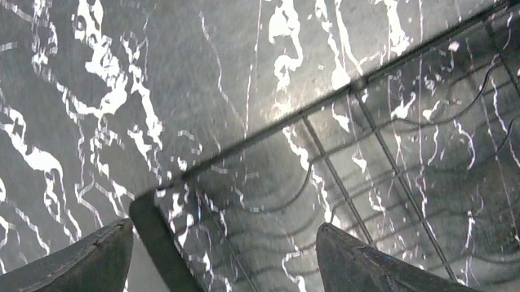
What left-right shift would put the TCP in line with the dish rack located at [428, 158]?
5.9 in right
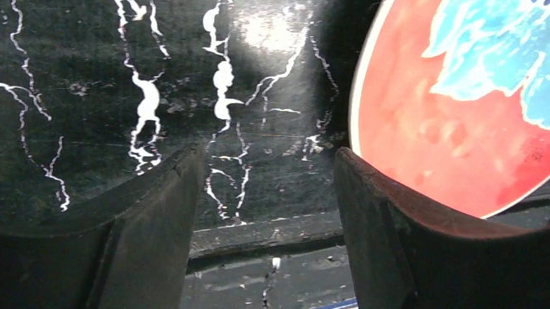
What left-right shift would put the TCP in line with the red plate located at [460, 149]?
4.7 in right
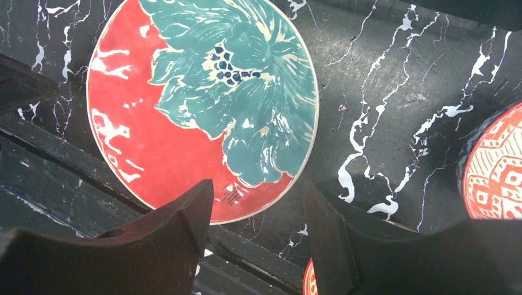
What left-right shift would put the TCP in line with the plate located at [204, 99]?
1.7 in left
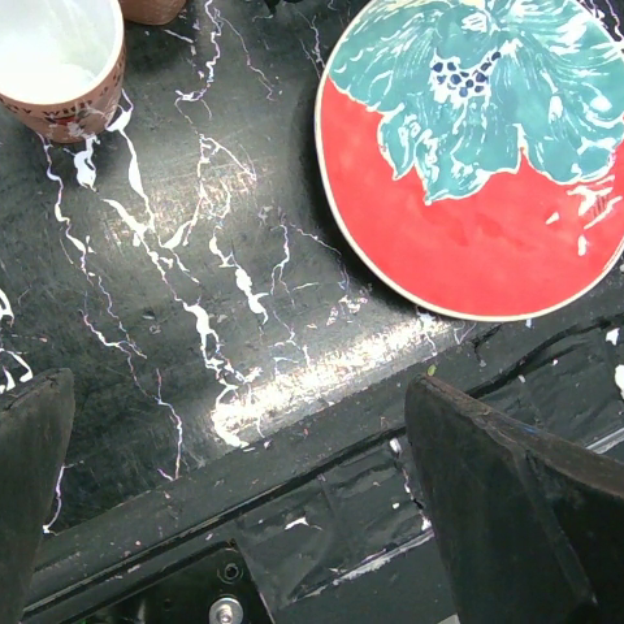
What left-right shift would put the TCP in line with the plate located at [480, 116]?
5.8 in right
